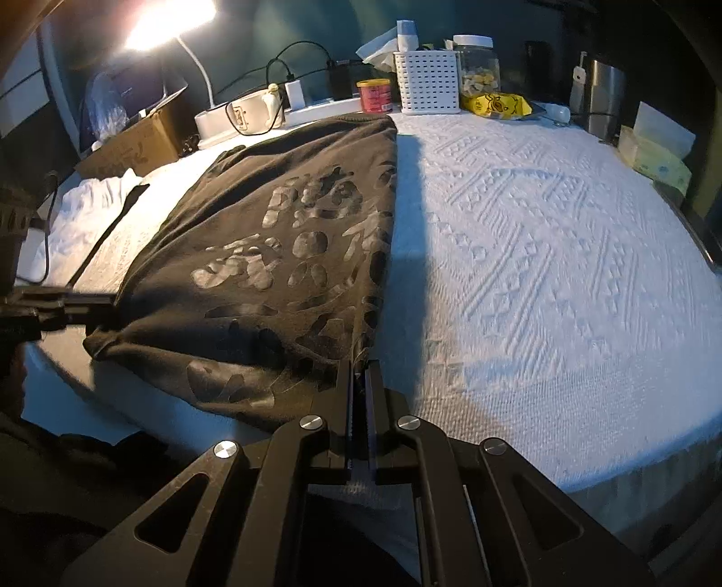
<question>Depth of the spot at (370, 151) from the viewer?</question>
<answer>Around 24.3cm.</answer>
<question>How far into the scene is the spot at (324, 277), counting from the camera?</question>
<answer>Around 16.0cm.</answer>
<question>What's the depth to the spot at (390, 218)?</question>
<answer>Around 18.3cm.</answer>
